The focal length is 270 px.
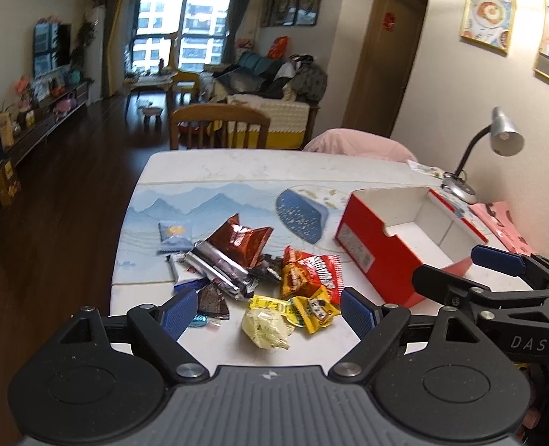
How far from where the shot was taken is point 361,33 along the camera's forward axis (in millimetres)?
1883

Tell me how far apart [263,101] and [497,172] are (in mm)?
1735

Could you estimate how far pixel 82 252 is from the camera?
1.247 metres

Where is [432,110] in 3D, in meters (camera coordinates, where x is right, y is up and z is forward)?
(0.842, 0.601, 1.156)

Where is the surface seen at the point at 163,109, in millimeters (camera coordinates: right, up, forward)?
(-1497, 1550, 3210)

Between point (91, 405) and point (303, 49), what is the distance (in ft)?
9.986

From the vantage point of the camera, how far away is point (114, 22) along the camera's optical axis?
9.472 ft

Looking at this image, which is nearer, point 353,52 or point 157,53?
point 353,52

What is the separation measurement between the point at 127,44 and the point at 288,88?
3.545 m

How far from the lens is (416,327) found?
0.278ft

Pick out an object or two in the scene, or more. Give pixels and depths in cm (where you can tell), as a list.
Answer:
- pink-covered chair [358, 146]: 107.6 cm
- wooden chair [218, 126]
- small yellow packet [315, 309]: 35.1 cm
- brown foil bag [242, 241]: 41.0 cm
- grey desk lamp [506, 139]
- empty red box [397, 246]: 38.7 cm

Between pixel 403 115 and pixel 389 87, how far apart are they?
1345mm

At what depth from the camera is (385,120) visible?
262.6 cm

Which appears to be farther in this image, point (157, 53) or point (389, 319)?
point (157, 53)

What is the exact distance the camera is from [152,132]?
8.746 ft

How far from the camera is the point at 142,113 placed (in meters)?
3.120

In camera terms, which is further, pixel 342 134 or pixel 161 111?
pixel 161 111

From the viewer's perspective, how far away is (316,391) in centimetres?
5.2
